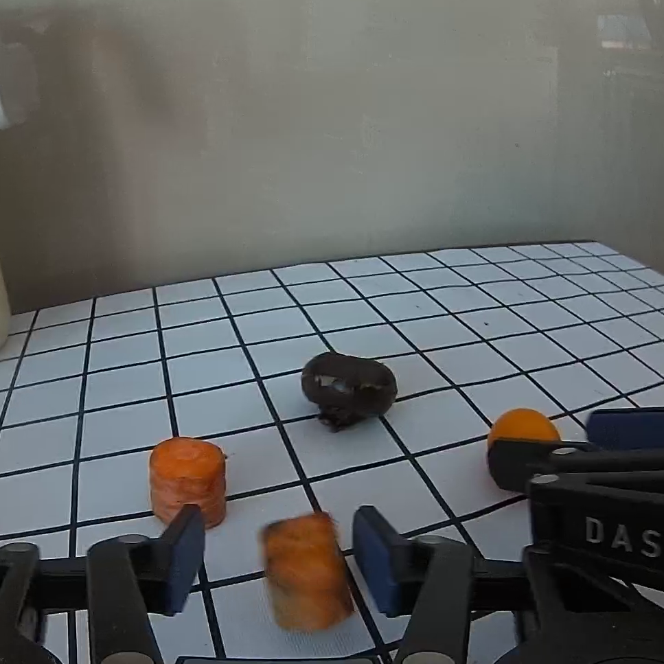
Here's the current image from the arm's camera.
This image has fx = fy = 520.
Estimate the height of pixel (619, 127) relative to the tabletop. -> 13.9 cm
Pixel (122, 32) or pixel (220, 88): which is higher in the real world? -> Pixel (122, 32)
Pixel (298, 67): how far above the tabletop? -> 16.5 cm
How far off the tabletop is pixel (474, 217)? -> 2.0 cm
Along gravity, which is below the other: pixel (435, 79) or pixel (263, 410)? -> Pixel (263, 410)
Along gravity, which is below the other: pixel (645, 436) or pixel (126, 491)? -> Pixel (126, 491)
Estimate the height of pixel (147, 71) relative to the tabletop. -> 17.1 cm
